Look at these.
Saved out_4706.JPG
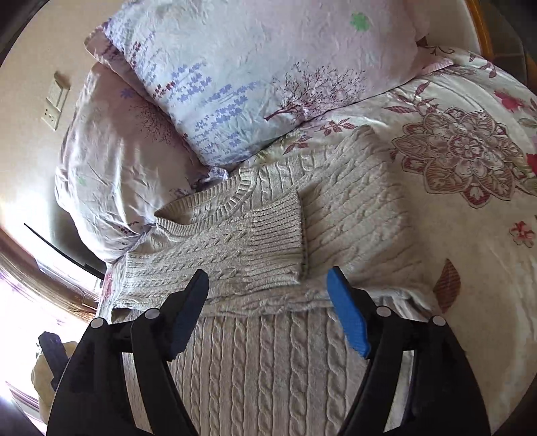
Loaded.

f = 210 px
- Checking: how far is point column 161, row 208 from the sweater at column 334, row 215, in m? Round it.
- 0.30 m
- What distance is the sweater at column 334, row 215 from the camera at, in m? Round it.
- 0.16 m
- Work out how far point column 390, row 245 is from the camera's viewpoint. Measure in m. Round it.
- 0.11 m
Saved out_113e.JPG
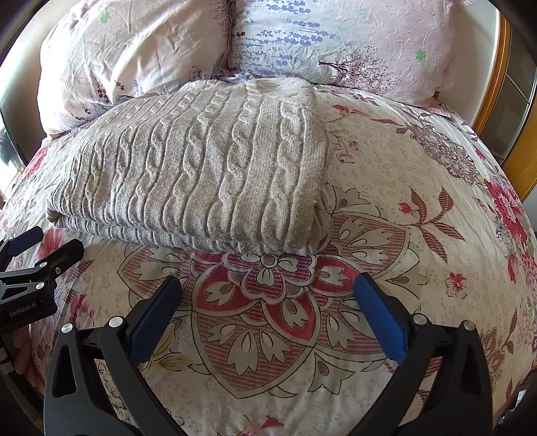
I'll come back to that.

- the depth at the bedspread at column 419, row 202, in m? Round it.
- 0.14 m
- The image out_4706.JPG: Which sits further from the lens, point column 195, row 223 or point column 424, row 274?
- Point column 195, row 223
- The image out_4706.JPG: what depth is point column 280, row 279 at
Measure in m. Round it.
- 0.16 m
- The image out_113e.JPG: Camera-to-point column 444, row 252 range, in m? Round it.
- 0.11 m
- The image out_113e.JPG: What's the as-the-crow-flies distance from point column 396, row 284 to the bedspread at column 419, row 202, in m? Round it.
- 0.08 m
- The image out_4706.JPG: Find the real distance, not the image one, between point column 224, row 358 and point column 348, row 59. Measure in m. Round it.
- 0.32 m
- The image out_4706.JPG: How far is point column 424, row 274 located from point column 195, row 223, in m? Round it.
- 0.29 m
